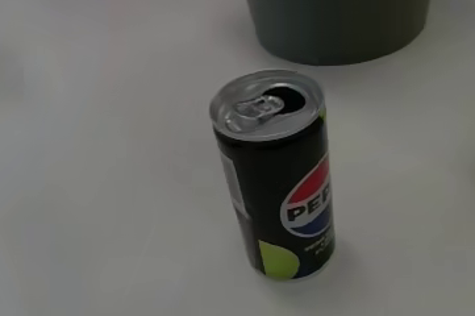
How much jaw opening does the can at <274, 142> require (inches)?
~1.9 inches
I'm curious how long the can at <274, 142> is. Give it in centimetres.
~10.8 centimetres
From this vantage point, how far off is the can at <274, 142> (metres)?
~0.215 metres
